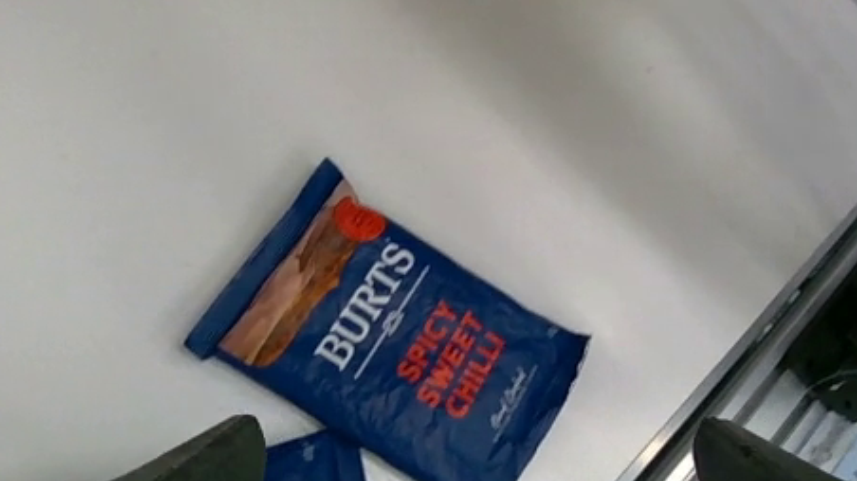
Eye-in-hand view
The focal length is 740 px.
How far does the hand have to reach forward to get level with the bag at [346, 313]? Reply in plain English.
Close to 19.2 cm.
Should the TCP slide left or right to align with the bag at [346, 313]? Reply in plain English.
Left.
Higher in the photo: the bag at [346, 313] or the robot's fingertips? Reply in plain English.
The bag at [346, 313] is higher in the photo.
